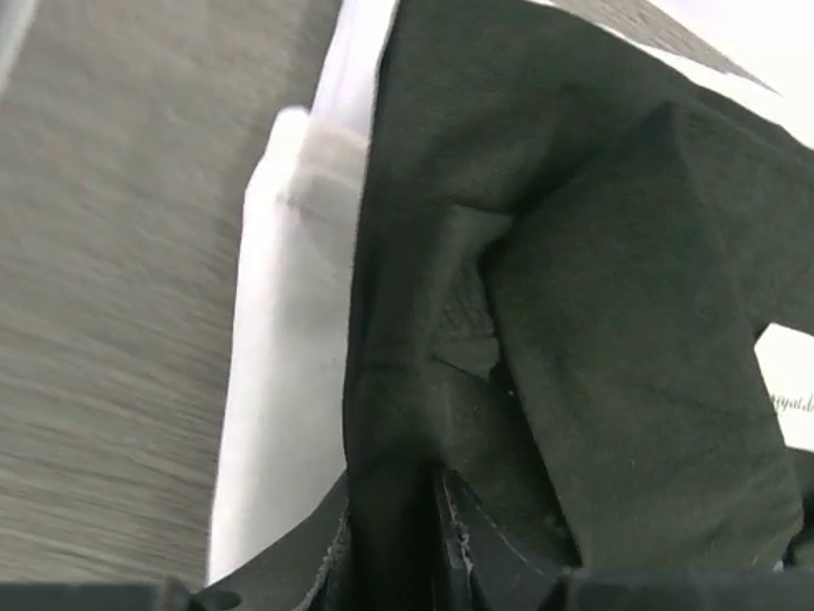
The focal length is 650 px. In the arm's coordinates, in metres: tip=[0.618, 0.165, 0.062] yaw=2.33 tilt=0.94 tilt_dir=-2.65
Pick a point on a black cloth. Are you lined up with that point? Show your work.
Black cloth: pixel (588, 230)
Spot straight below the gripper: (403, 478)
Offset right in the picture ~ 0.042 m
Offset up in the picture ~ 0.058 m
Picture right, in the arm's axes = (cos(yaw), sin(yaw)) = (cos(2.33), sin(2.33)) = (-0.688, 0.725)
Picture up, in the arm's axes = (-sin(yaw), cos(yaw)) = (-0.725, -0.688)
Move = offset right * picture right + offset up * picture up = 0.042 * (-0.688, 0.725) + 0.058 * (-0.725, -0.688) = (-0.071, -0.009) m
New position = tip + move = (0.618, 0.165) + (-0.071, -0.009) = (0.547, 0.156) m
Distance to move = sqrt((-0.071)**2 + (-0.009)**2) = 0.072 m
Lined up (within 0.02 m)? 0.072 >= 0.02, so no
